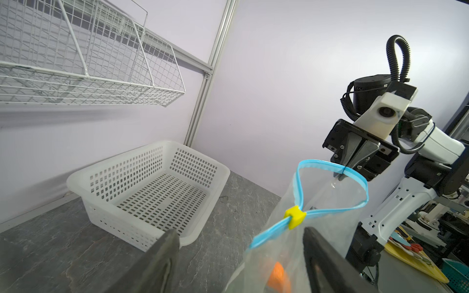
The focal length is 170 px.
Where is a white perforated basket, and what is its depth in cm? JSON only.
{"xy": [152, 182], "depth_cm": 52.6}
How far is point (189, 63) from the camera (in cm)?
61.6
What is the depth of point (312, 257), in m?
0.084
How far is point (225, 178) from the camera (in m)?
0.532
